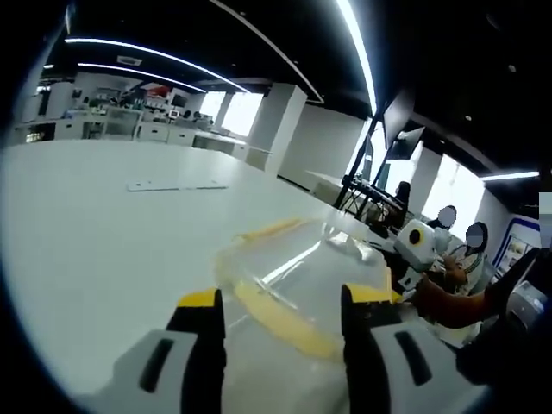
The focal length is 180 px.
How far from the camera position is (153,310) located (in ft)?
0.380

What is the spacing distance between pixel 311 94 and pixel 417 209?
14.304ft

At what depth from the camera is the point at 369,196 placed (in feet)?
2.791

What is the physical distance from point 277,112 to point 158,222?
4.656 metres

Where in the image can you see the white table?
[95, 233]

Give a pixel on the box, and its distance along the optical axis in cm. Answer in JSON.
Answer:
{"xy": [285, 276], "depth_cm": 23.0}

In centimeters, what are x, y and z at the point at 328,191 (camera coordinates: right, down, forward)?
(64.3, -19.0, 237.8)

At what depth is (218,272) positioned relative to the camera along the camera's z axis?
0.202 metres

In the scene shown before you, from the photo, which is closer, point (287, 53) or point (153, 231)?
point (153, 231)

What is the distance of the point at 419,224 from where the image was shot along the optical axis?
0.230 meters

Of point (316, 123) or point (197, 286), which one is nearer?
point (197, 286)

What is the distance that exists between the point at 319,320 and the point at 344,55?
3.540 m

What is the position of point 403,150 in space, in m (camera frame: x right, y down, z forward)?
(1.118, -0.505, 1.325)

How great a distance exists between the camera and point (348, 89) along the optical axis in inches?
134.10

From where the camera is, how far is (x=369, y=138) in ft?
2.772

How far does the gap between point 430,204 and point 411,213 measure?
724 millimetres

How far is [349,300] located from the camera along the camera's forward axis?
0.283 ft

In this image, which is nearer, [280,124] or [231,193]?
[231,193]

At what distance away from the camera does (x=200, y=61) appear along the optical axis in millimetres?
3346
